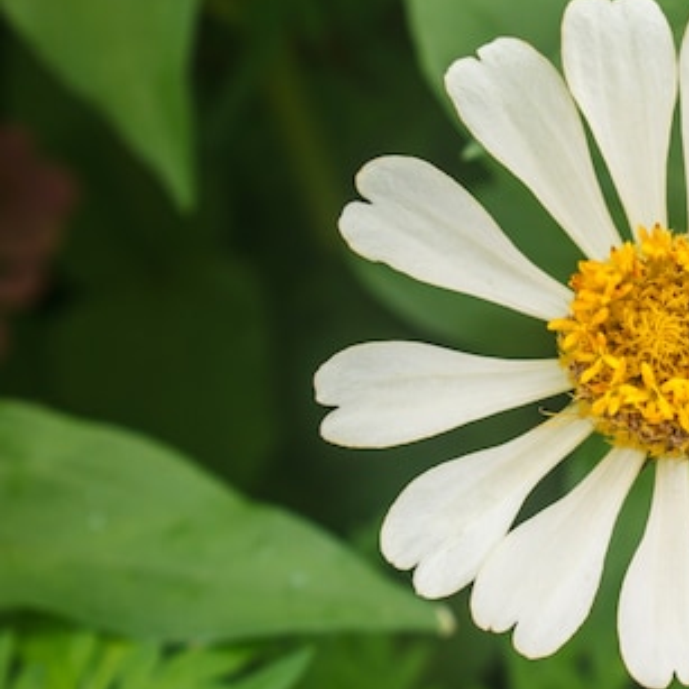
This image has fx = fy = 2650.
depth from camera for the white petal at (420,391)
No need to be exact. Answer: 18cm.
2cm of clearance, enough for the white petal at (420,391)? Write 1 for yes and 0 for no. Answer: 1
